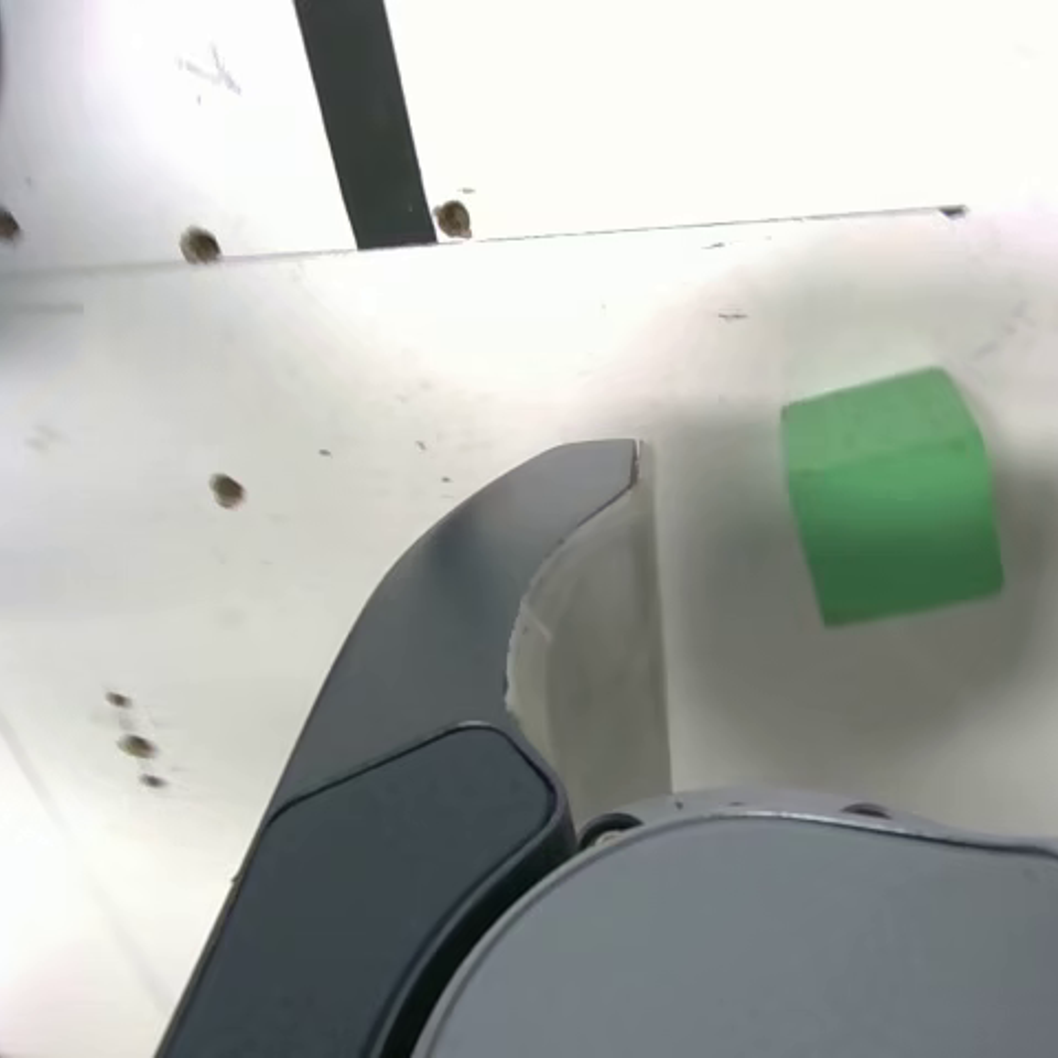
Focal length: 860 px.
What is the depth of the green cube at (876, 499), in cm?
17.4
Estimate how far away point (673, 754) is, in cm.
26.9
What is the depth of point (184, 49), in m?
0.19
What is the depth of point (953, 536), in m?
0.18
